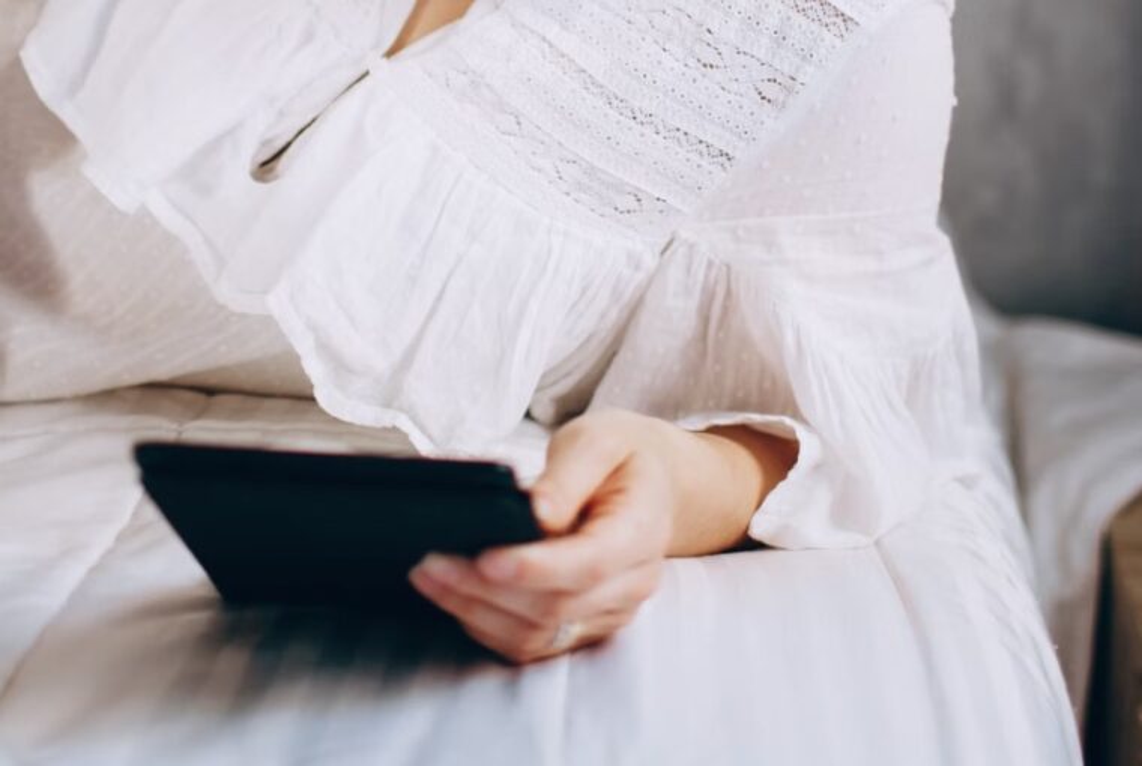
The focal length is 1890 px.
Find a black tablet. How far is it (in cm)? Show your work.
Pixel: (326, 520)
Edge pixels: (161, 511), (537, 526)
Span in pixels = sqrt((537 - 161)^2 + (526 - 511)^2) = 376 px
Real span: about 16.5 cm
Depth = focal length * real span / span in pixels = 1890 * 16.5 / 376 = 82.9 cm
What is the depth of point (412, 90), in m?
1.054
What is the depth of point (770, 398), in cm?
117.4
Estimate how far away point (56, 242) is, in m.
1.161
